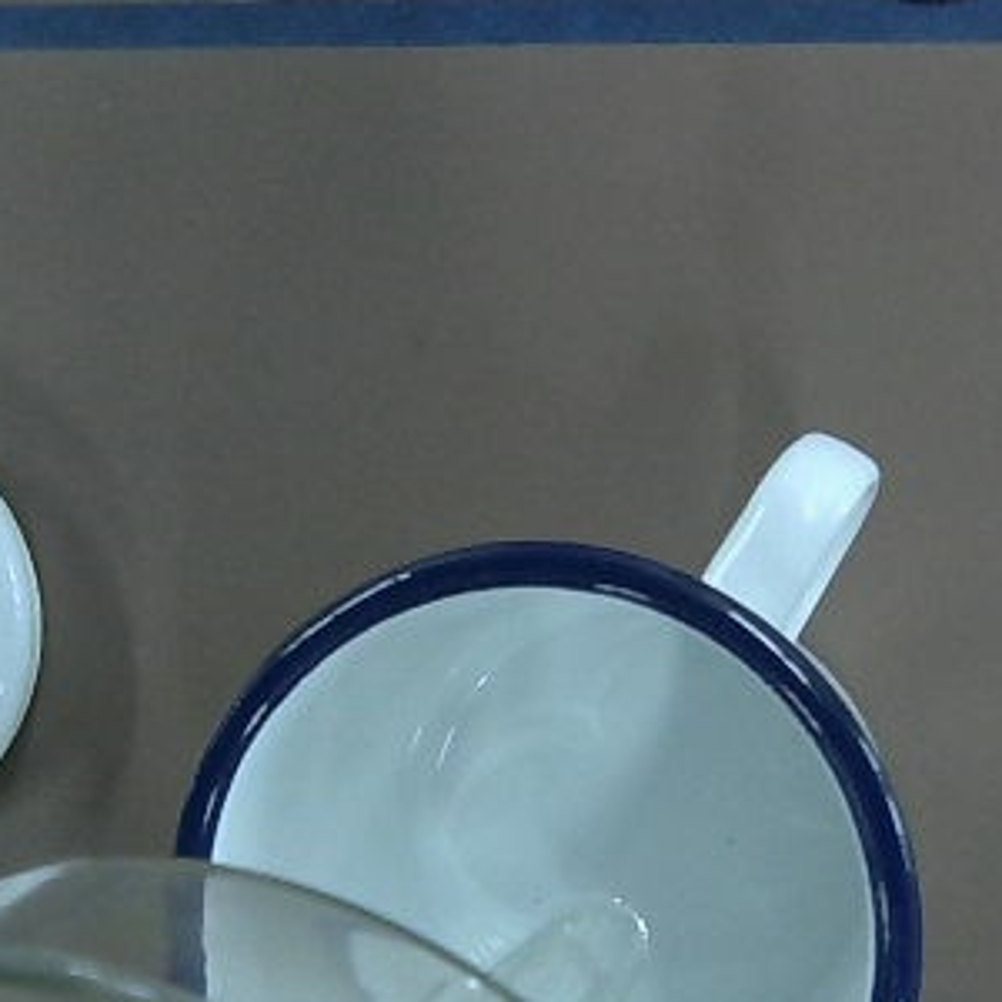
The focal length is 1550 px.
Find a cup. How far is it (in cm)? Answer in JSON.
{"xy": [512, 739], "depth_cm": 28.4}
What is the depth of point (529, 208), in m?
0.319
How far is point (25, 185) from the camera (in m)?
0.339
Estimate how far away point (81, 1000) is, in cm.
23.2
